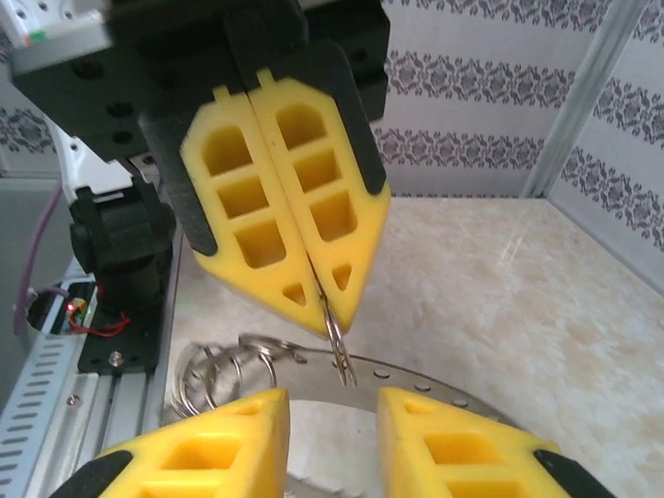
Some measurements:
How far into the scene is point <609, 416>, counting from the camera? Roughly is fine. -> 0.43 meters
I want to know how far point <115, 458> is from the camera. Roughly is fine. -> 0.06 meters
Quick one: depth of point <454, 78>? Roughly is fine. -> 0.71 meters
